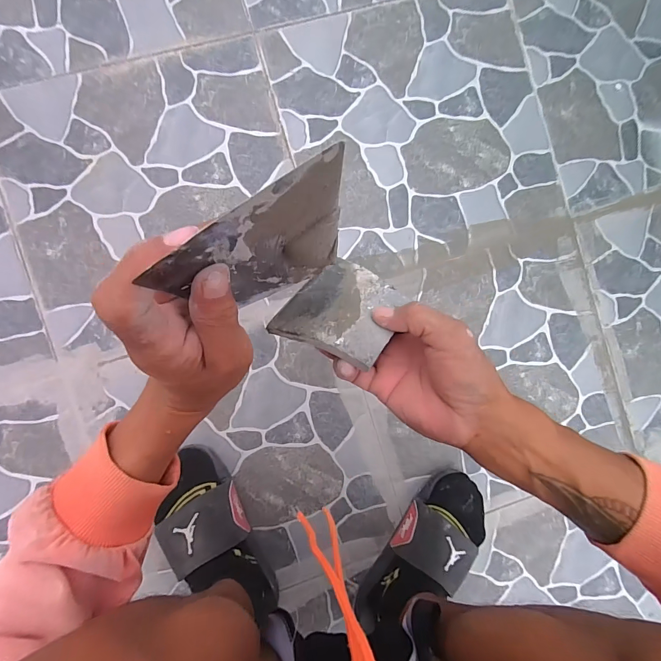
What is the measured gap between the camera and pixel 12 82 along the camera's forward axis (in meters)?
0.486

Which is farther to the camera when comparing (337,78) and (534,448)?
(337,78)

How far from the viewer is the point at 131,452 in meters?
0.244

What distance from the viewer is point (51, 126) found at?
491mm

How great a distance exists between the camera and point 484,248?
551 mm

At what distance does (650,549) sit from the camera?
236 millimetres

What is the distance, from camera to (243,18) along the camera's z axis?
20.30 inches

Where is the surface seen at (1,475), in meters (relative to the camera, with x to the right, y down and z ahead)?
(-0.447, 0.196, 0.482)

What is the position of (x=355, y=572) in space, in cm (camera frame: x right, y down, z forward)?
(3.8, 36.6, 53.7)

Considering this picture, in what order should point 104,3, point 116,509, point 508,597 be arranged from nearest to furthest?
point 116,509 < point 104,3 < point 508,597

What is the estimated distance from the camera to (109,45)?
497 millimetres

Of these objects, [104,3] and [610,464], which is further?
[104,3]

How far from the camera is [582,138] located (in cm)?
55.3

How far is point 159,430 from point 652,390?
71.6 cm

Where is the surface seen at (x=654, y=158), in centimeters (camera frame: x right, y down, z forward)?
(50.6, -26.9, 55.5)

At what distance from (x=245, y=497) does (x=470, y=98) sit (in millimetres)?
688

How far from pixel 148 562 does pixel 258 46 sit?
75.2 centimetres

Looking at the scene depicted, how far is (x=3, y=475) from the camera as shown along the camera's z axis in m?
0.482

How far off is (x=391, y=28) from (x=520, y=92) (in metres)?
0.219

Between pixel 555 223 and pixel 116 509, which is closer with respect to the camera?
pixel 116 509

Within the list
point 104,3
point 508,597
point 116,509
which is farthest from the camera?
point 508,597

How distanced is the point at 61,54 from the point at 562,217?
30.17 inches

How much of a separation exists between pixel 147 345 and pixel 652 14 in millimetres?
862
